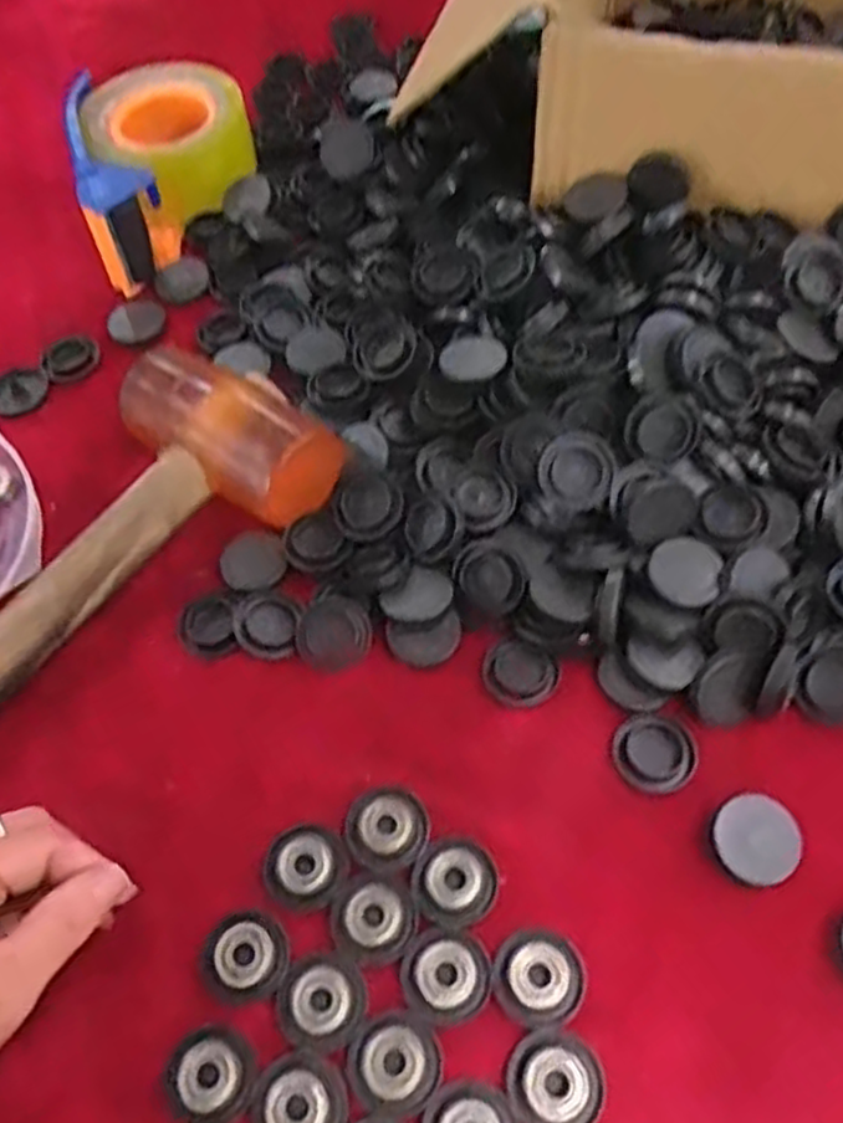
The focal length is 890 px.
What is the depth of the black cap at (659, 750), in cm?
36.7
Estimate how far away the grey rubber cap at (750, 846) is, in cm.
33.8
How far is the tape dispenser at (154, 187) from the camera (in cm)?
54.8
